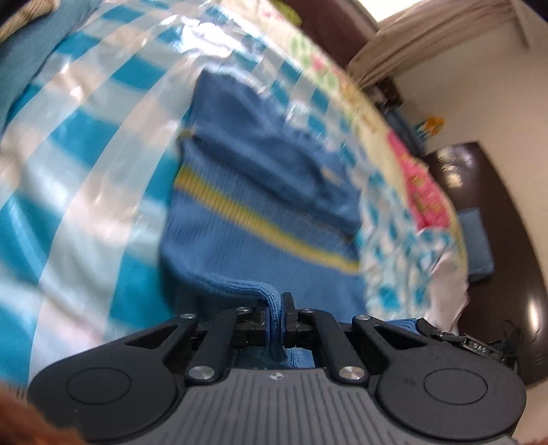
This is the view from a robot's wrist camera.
For the spot at column 183, row 306 and the spot at column 141, row 343, whose distance to the camera is larger?
=> the spot at column 183, row 306
With the spot at column 156, row 143 as zero, what's the depth of the spot at column 448, row 128? A rough figure will do.
=> 136 cm
Depth of the spot at column 367, row 109 from the viewer? A rough figure will do.
=> 110 cm
distance the spot at column 193, row 128 and the spot at column 156, row 143
A rough figure will do.
=> 4 cm
Please report the distance between the lens and the spot at column 247, row 20. A rough figure will do.
=> 50 cm
what's the real distance the spot at column 183, row 306 to the spot at column 141, row 343
A rough figure will do.
=> 11 cm
